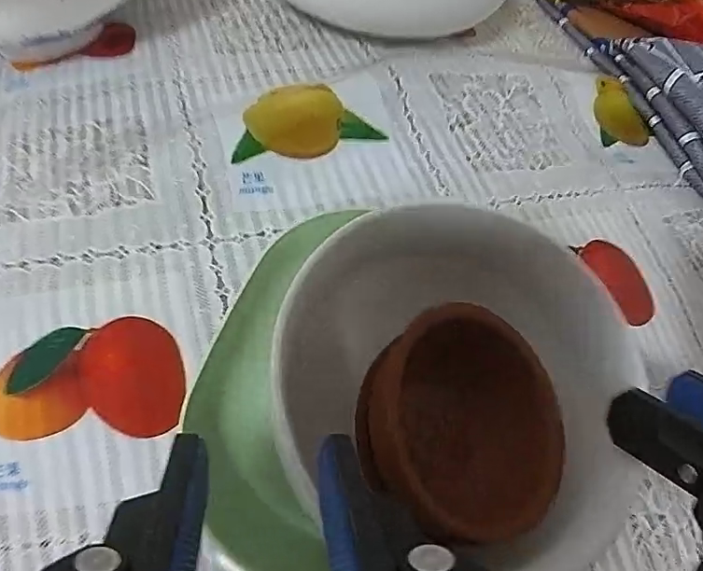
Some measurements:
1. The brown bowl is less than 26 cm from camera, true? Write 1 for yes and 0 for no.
1
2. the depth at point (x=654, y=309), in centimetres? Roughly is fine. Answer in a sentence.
In this image, the depth of point (x=654, y=309) is roughly 28 cm.
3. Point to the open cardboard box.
I don't see an open cardboard box.
